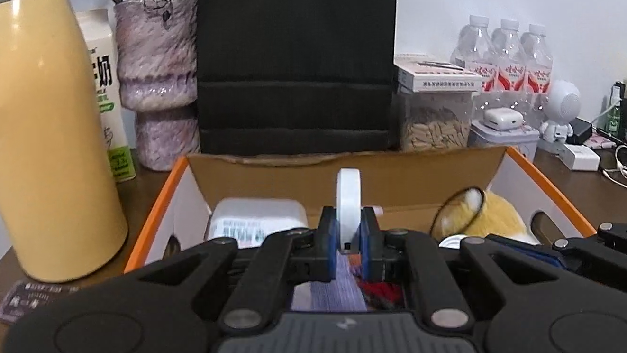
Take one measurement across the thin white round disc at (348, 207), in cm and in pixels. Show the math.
True span ≈ 3.4 cm
Opposite edges: (348, 168), (348, 253)
Apparent span = 253 - 168 = 85 px
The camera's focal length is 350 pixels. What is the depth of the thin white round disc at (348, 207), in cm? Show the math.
Depth = focal length · true span / apparent span = 350 · 3.4 / 85 = 14.0 cm
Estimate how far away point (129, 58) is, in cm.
38.0
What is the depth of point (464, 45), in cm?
54.2
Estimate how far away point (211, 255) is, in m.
0.088
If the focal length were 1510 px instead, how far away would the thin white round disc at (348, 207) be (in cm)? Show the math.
Depth = focal length · true span / apparent span = 1510 · 3.4 / 85 = 60.4 cm
